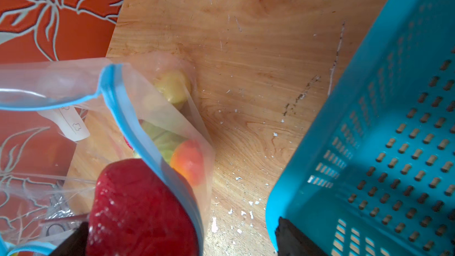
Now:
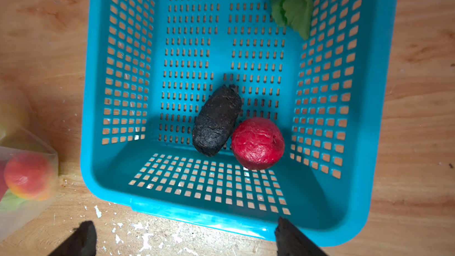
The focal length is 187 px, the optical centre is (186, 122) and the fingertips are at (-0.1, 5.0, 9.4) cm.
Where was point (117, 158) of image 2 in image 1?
[305, 207]
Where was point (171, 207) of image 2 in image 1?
out of view
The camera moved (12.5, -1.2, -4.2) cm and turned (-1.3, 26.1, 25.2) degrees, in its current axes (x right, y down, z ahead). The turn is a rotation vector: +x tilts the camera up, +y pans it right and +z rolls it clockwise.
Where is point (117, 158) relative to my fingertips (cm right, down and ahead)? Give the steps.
Same point in image 1: (305, 207)
Lens distortion: small
Corrected for the turn = (305, 207) rotated by (1.3, -26.1, -25.2) degrees = (227, 156)
Shift in x = 227 − 117 = 110 px
Pixels from centre = 227 − 186 = 41 px
Depth = (focal length × move right − pixels from centre × move ahead) ÷ shift = (187 × 12.5 − 41 × (-4.2)) ÷ 110 = (2337.5 − (-172.2)) ÷ 110 = 2509.7 ÷ 110 = 22.8 cm
Right of the camera ≈ -8.4 cm
Down from the camera ≈ 4.1 cm
From the fingertips = (right, down, depth) − fingertips = (-8.4, 4.1, 22.8) − (-0.1, 5.0, 9.4) = (-8.3, -0.9, 13.4) cm
Between the fingers? no
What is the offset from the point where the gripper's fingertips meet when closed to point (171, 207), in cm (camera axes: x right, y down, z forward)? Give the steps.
Same point in image 1: out of view, so can't triangulate
Depth by eye ≈ 17.9 cm
Right of the camera ≈ -1.5 cm
Down from the camera ≈ 7.6 cm
From the fingertips = (right, down, depth) − fingertips = (-1.5, 7.6, 17.9) − (-0.1, 5.0, 9.4) = (-1.4, 2.6, 8.5) cm
Between the fingers? no
